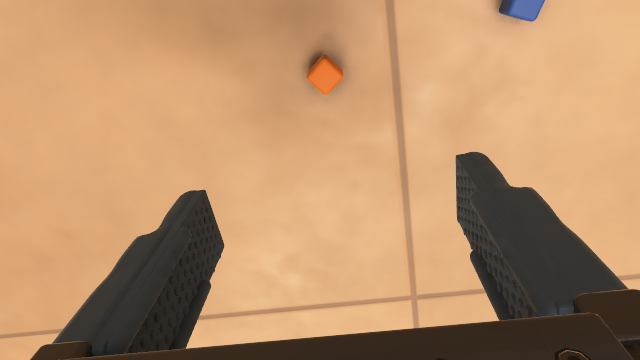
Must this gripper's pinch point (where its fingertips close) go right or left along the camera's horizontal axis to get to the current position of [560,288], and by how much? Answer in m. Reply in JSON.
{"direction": "right", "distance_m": 0.044}

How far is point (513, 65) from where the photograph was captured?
31.1 cm

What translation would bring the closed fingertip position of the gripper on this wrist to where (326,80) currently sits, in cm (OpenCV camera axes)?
(0.0, -8.6, 14.8)

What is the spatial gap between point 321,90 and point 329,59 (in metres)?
0.025

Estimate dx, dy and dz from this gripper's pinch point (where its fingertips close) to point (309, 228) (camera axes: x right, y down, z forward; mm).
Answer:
(-15, 39, 236)

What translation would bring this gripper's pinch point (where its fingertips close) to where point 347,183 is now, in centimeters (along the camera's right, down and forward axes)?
(2.1, -0.6, 21.2)

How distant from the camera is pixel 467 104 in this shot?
327mm

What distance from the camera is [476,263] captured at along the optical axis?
12.3 cm

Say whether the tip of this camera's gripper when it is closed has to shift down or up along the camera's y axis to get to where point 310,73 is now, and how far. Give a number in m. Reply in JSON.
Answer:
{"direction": "up", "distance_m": 0.091}

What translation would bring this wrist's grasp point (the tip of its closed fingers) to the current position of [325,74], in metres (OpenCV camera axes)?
(0.000, -0.090, 0.146)

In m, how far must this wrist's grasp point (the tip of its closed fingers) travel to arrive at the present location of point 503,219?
0.067

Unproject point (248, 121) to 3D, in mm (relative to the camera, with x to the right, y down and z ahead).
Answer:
(-63, -51, 342)

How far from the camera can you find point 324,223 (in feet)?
1.267

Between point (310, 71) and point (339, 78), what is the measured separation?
23 mm

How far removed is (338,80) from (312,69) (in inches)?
0.86

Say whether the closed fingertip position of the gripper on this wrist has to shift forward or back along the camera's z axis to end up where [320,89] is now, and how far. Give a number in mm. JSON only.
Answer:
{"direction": "forward", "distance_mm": 152}

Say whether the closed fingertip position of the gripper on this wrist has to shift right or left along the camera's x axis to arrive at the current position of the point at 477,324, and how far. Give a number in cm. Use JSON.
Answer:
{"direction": "right", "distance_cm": 2.1}

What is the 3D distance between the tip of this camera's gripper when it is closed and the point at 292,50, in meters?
0.198

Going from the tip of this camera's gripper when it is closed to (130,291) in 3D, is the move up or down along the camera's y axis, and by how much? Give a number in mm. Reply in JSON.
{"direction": "down", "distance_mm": 20}

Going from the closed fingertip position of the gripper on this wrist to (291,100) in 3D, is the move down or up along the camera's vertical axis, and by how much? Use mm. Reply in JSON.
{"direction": "up", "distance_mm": 77}
